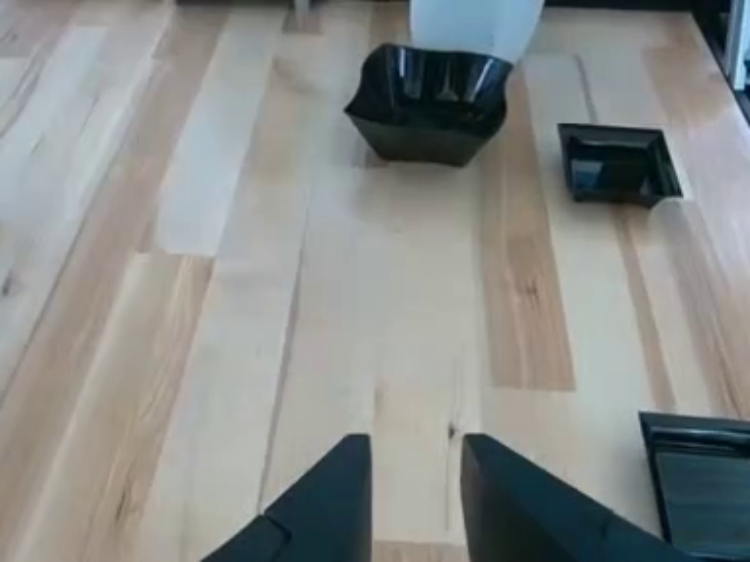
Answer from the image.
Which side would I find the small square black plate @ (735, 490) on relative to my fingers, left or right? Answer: right
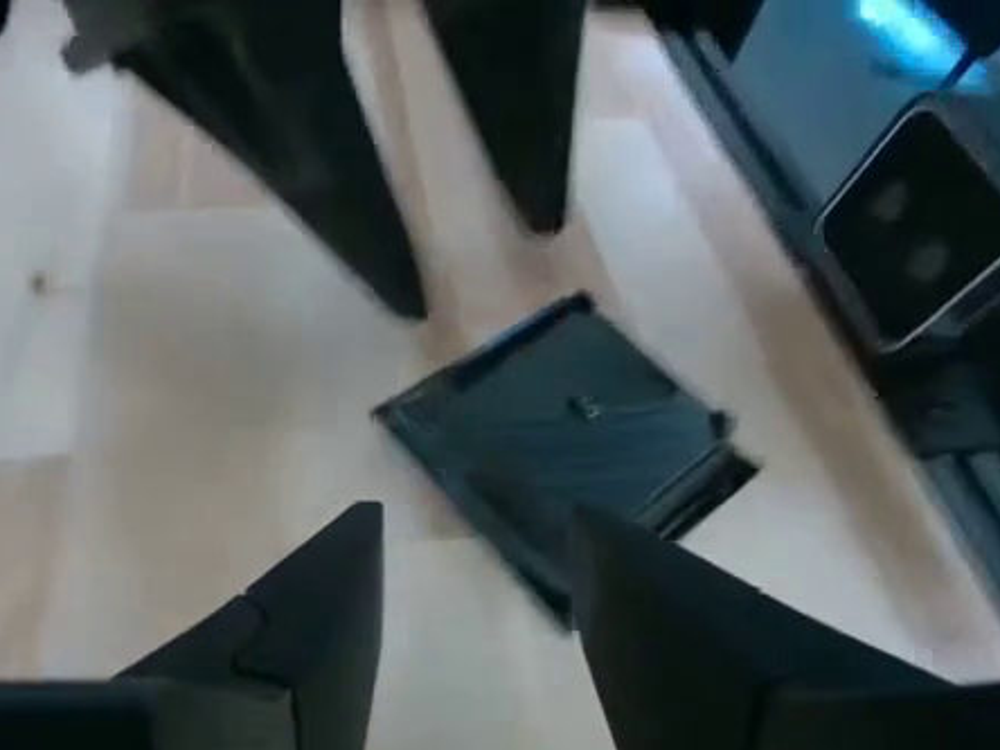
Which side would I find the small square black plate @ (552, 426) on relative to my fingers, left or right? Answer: right
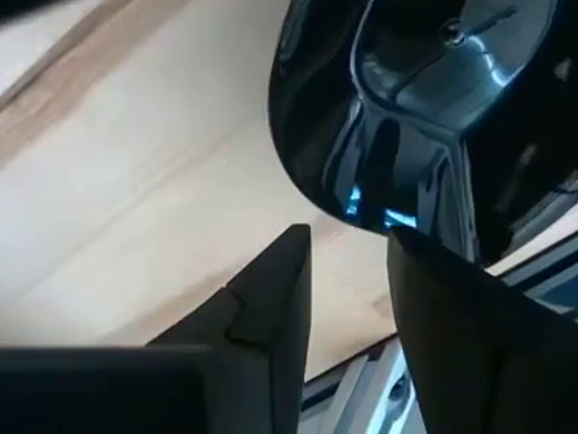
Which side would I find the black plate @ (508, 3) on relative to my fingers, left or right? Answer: right
